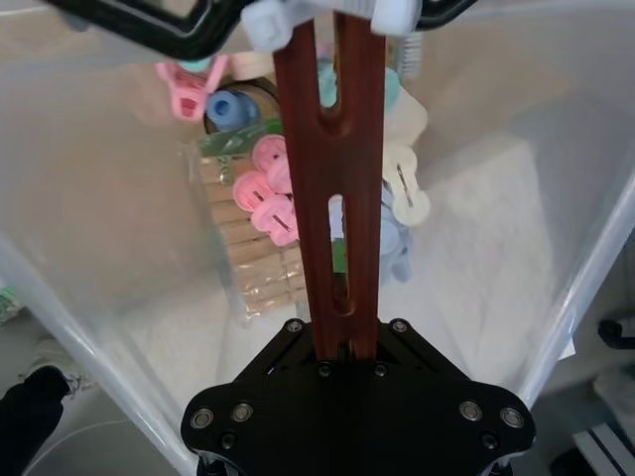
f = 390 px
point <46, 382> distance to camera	97.9 cm
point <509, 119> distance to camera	36.8 cm
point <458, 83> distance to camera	34.9 cm
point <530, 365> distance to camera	49.2 cm
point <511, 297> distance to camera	43.8 cm
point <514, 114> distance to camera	36.6 cm
